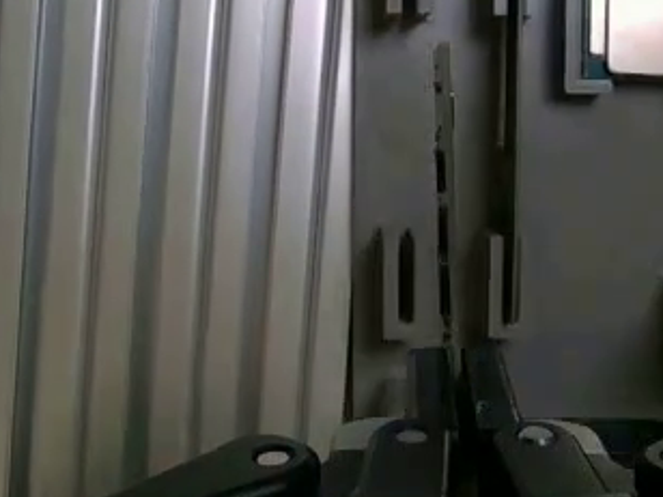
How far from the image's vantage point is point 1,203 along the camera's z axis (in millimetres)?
312

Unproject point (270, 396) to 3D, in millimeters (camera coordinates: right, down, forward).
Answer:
(-22, 55, 326)

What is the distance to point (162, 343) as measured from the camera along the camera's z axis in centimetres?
32.1

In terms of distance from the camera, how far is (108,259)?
316 millimetres

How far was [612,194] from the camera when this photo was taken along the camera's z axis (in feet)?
1.01

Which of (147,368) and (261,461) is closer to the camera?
(261,461)

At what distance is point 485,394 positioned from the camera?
13.5cm

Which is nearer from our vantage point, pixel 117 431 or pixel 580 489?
pixel 580 489

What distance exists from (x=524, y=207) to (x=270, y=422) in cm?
12.4

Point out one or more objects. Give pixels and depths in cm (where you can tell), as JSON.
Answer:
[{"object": "slatted table", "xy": [87, 164], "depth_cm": 31.1}, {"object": "ram", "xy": [444, 190]}, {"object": "gray fixture", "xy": [627, 207], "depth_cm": 30.9}, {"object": "silver processor chip", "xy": [659, 20], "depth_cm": 28.6}]

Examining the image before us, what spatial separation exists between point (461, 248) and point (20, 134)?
0.16 metres

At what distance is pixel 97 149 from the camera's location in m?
0.31

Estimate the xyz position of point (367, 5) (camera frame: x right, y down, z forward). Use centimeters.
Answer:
(1.3, -8.8, 30.0)

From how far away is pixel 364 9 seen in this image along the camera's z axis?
30.1 cm

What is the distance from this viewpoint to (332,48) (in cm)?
30.6

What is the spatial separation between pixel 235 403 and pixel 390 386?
5.8 cm

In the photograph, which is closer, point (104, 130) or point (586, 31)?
point (586, 31)

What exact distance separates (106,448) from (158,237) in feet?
0.26
